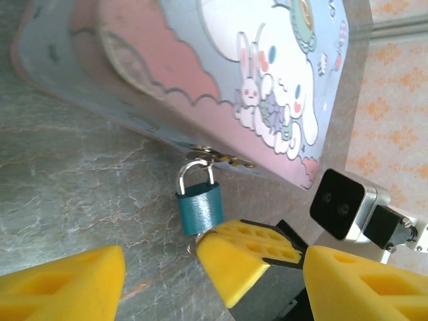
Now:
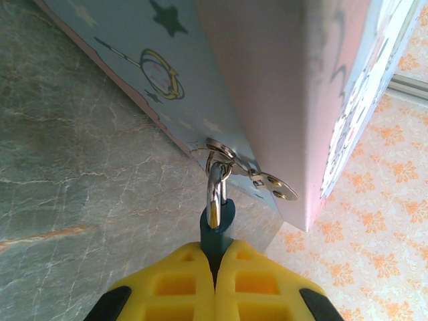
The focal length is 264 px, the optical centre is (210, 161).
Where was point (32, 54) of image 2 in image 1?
[72, 191]
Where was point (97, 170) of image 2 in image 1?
[139, 238]
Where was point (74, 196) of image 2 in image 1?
[130, 262]
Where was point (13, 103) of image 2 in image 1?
[72, 223]
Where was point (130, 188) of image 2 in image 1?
[169, 240]
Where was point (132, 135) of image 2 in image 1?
[153, 205]
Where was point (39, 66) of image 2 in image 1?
[78, 195]
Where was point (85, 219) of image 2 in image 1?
[145, 275]
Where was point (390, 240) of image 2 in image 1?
out of view
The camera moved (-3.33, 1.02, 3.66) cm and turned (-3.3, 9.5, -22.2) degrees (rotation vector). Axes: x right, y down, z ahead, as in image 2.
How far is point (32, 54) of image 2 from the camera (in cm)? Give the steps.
Match in image 1: (72, 191)
Lens distortion: small
Without the rotation = (72, 191) rotated by (3.3, -9.5, 22.2) degrees = (13, 109)
Disparity in y = 109 - 54 = 55 px
Pixels from centre = 109 - 161 = -52 px
Depth = (focal length × move down - pixels from centre × move ahead) / disparity = (264 × 1.02 - (-52) × 3.66) / 55 = (269.28 - (-190.32)) / 55 = 459.6 / 55 = 8.4 cm
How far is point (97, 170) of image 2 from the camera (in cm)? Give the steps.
Match in image 1: (139, 238)
Lens distortion: small
Without the rotation = (139, 238) rotated by (3.3, -9.5, 22.2) degrees = (69, 184)
Disparity in x = 69 - 97 = -28 px
Pixels from centre = 69 - 210 = -141 px
Depth = (focal length × move right - pixels from centre × move ahead) / disparity = (264 × (-3.33) - (-141) × 3.66) / (-28) = (-879.12 - (-516.06)) / (-28) = -363.06 / (-28) = 13.0 cm
